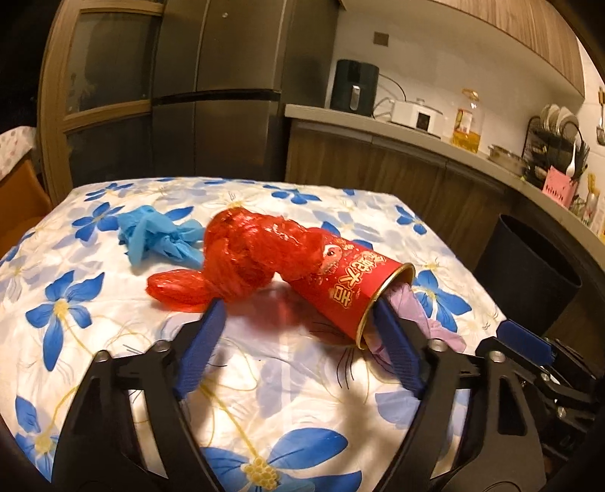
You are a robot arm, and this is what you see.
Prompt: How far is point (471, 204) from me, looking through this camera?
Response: 69.7 cm.

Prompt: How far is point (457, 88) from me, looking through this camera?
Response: 85.9 cm.

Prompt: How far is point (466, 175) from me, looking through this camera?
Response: 65.8 cm.

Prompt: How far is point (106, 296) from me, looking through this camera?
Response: 13.9 cm.

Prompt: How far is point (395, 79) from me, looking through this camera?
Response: 97.9 cm.

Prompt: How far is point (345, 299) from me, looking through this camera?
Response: 12.5 cm.

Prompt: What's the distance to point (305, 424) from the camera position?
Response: 10.2 cm.

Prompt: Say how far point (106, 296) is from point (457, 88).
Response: 157.9 cm.

